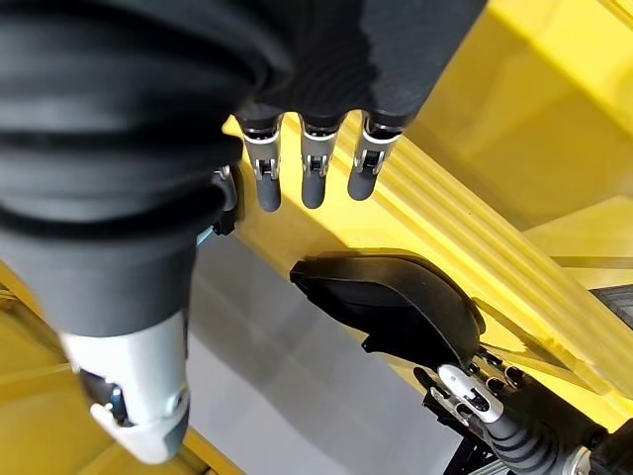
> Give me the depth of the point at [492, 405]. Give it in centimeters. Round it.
~23 cm
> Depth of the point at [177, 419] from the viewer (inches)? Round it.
~3 in
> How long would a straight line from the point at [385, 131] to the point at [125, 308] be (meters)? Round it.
~0.10 m
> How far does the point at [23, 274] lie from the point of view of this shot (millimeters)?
~56 mm
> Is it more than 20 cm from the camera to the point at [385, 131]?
no
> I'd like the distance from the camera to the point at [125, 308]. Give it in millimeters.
~63 mm
